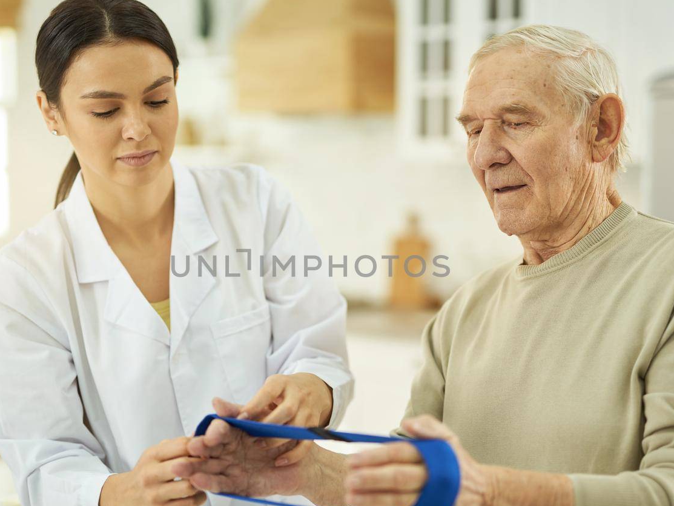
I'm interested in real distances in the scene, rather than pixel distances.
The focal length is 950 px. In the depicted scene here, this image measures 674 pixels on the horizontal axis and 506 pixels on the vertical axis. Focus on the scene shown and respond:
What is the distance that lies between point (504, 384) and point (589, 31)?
263 cm

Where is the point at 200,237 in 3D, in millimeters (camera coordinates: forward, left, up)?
(1506, 218, 25)

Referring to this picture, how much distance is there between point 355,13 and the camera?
4196 mm

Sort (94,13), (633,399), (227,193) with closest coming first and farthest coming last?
(633,399) → (94,13) → (227,193)

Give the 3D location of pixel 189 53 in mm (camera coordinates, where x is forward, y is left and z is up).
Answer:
(5178, 807, 1095)

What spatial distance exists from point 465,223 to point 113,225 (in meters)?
3.04

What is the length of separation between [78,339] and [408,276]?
3054mm

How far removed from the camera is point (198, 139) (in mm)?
5158

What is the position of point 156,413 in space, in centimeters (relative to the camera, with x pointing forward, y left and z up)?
(142, 27, -24)

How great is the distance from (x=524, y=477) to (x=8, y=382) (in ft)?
2.50

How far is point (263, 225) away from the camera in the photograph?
156 centimetres

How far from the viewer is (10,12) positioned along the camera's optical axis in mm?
4743

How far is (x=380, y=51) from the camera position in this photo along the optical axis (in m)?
4.30

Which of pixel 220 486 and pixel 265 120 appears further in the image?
pixel 265 120

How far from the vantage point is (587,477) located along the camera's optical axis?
3.16 ft

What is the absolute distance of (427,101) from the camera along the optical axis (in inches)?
161

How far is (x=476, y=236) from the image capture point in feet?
14.2

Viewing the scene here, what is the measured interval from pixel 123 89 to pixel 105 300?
331 mm

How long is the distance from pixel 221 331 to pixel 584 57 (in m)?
0.67

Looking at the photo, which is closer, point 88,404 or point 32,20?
point 88,404

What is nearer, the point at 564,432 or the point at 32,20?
the point at 564,432

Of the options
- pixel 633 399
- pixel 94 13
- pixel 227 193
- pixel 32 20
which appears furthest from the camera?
pixel 32 20

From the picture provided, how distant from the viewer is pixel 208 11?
5.00 m
